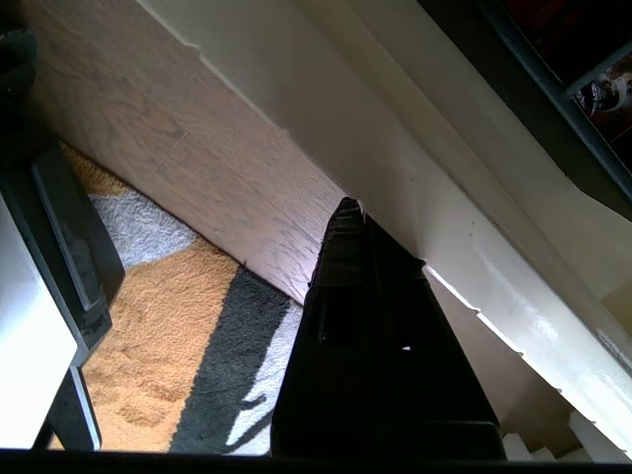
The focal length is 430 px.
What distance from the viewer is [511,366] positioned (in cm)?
68.0

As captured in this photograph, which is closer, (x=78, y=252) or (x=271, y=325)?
(x=78, y=252)

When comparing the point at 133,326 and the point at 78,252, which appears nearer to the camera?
the point at 78,252

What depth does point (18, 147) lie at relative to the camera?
0.269 meters

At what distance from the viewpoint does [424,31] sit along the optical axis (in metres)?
0.177

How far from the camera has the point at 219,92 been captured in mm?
469

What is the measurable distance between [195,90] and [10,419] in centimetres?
34.7

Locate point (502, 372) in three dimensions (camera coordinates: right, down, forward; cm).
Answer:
(30.4, 22.2, 68.6)

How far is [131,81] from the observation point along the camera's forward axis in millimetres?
458

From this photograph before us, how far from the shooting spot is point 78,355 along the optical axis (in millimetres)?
328

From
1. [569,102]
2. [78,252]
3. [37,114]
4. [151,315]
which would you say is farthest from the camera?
[151,315]

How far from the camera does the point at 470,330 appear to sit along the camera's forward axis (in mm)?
628

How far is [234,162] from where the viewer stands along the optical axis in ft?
1.658

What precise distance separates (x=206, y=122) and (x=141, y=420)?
1.533ft

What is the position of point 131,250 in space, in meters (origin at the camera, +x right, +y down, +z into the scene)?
(-0.230, 0.017, 0.532)

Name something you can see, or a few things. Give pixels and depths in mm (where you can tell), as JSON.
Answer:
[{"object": "box", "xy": [623, 164]}, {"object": "rug", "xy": [162, 329], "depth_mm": 584}]

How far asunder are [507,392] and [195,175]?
1.986 feet

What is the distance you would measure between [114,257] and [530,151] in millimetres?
443
